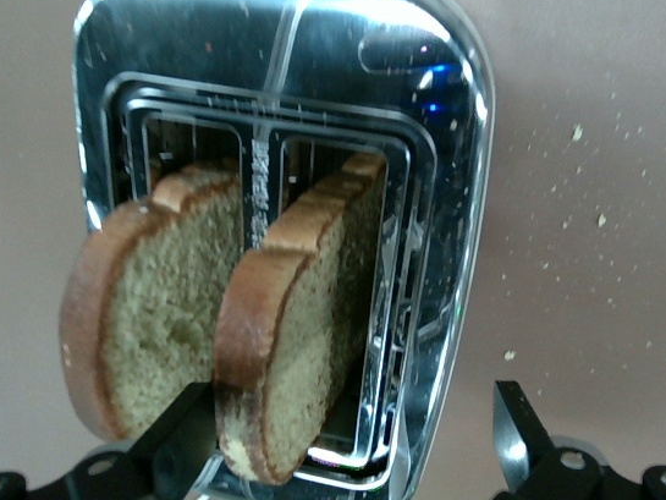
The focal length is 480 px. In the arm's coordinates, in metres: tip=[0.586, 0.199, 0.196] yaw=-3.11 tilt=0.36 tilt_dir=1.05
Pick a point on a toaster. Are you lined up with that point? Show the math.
Toaster: at (285, 60)
Going straight down, the gripper lands at: (368, 351)
Gap right in the picture ~ -0.023 m
Gap up in the picture ~ 0.108 m
Picture right, in the arm's axes = (cos(yaw), sin(yaw)) = (cos(-3.11), sin(-3.11)) = (-1.000, -0.032)
Picture up, in the arm's axes = (-sin(yaw), cos(yaw)) = (0.032, -1.000)
Move = gap right * picture right + gap up * picture up = -0.023 * (-1.000, -0.032) + 0.108 * (0.032, -1.000) = (0.026, -0.107) m
New position = tip + move = (0.586, 0.199) + (0.026, -0.107) = (0.612, 0.092) m
Distance to move = sqrt(0.026**2 + (-0.107)**2) = 0.110 m
Lined up (within 0.02 m)? 0.110 >= 0.02, so no
